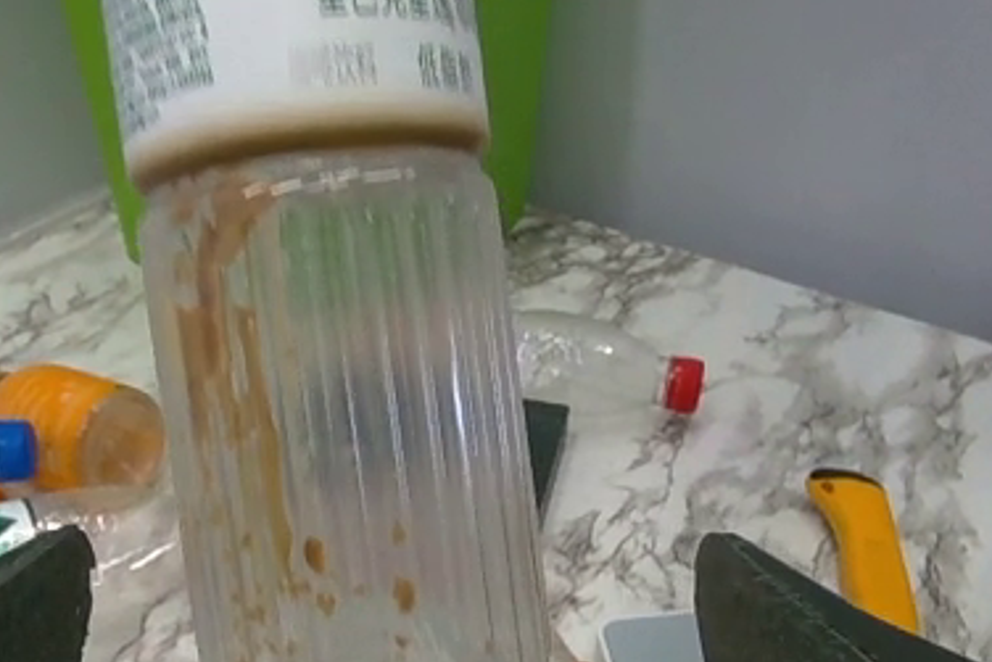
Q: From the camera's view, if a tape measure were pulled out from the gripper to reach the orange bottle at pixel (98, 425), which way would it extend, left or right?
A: Left
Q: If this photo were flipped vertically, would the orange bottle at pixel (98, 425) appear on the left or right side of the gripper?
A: Left
